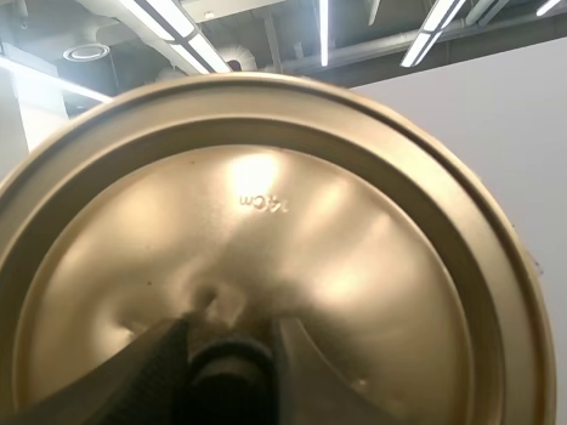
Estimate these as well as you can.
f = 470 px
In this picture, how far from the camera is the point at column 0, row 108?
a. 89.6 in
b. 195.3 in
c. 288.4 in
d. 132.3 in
d.
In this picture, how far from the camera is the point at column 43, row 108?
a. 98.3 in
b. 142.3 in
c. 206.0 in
b.
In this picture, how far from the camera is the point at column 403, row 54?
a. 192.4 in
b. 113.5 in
a.
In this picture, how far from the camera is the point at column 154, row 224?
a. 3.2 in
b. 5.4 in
b.
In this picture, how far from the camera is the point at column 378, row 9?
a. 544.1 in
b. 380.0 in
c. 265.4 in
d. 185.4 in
d.
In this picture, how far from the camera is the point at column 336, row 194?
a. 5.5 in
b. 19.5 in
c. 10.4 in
a.
